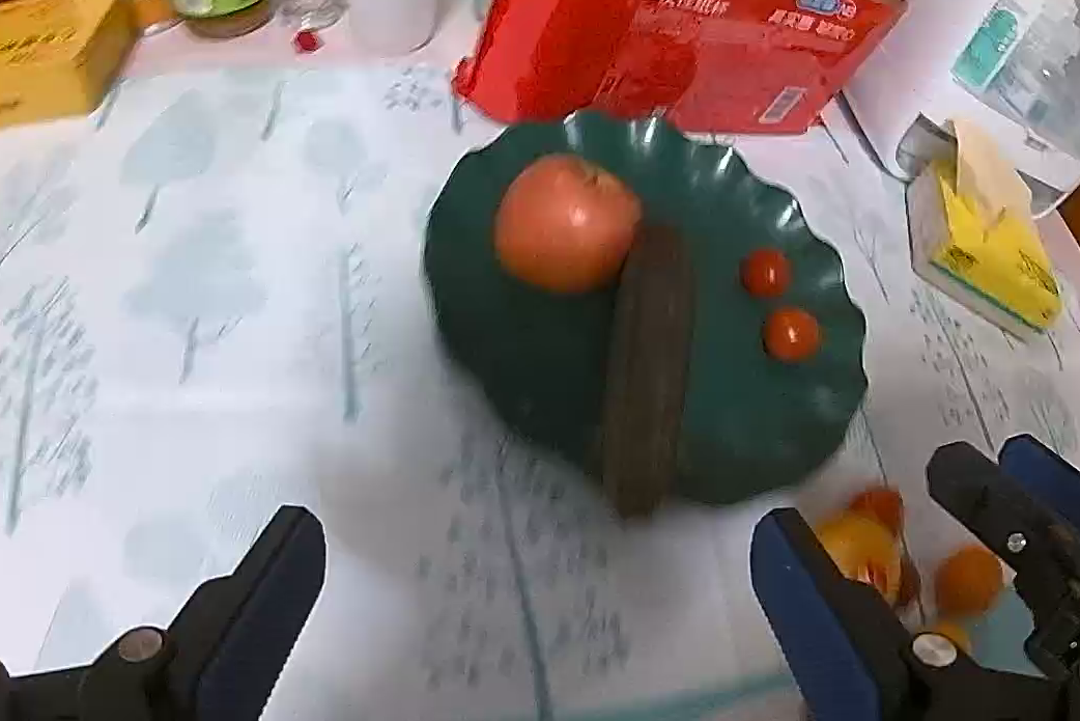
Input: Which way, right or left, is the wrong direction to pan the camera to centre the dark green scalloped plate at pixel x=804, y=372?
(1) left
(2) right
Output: 1
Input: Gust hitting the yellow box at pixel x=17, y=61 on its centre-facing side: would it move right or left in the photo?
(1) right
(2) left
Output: 2
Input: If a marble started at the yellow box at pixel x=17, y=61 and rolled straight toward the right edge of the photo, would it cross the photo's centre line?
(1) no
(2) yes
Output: 2
